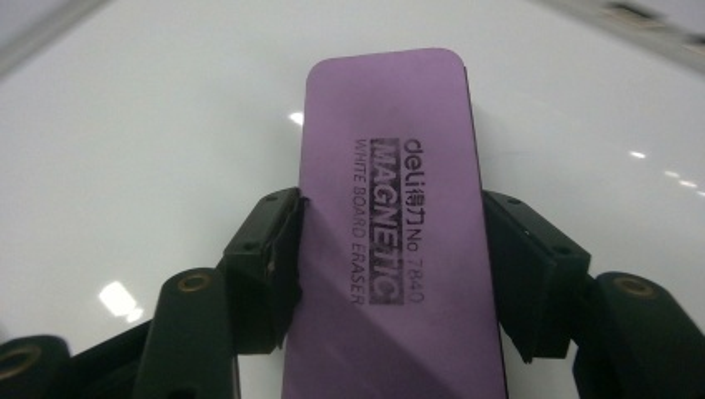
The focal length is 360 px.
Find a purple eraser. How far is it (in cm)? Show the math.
Location: (394, 334)
Endpoints: (305, 224), (483, 224)
Span in pixels = 483 - 305 = 178 px
Real span ≈ 4.1 cm
Depth = focal length × real span / span in pixels = 360 × 4.1 / 178 = 8.3 cm
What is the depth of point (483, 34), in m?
0.16
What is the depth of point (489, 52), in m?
0.15
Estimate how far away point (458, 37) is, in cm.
15.7
